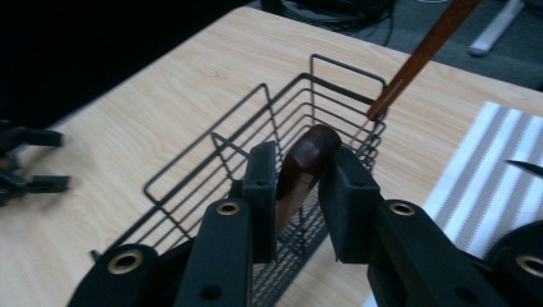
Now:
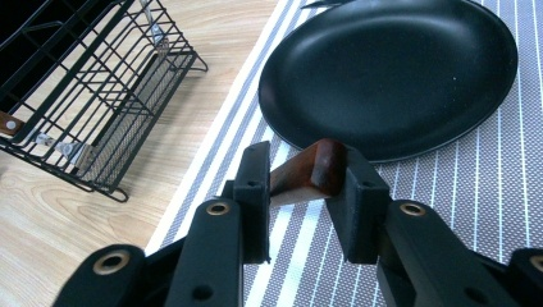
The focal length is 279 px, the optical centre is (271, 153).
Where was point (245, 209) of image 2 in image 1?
on the gripper
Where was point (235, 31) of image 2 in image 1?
[403, 143]
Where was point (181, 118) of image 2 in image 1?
[321, 252]
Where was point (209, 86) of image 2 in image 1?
hidden
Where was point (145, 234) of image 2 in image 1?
out of view
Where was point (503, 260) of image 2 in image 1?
out of view
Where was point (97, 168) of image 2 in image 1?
hidden
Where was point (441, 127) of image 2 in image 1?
out of view
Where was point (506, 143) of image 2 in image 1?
out of view
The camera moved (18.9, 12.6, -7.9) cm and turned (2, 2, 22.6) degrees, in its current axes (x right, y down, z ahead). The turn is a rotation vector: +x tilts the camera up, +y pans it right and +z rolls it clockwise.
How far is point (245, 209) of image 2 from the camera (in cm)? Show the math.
Match in image 1: it moves with the camera, so can't triangulate
Depth by eye ~ 7.5 cm
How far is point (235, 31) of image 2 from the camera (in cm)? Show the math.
Match in image 1: (403, 143)
Lens distortion: small
Without the rotation = (403, 143) rotated by (-2, -2, -22.6) degrees = (379, 105)
Shift in x = 379 - 235 = 144 px
Pixels from centre = 379 - 271 = 108 px
Depth = (focal length * move right - pixels from centre * move ahead) / shift = (279 * 18.9 - 108 * (-7.9)) / 144 = (5273.1 - (-853.2)) / 144 = 6126.3 / 144 = 42.5 cm
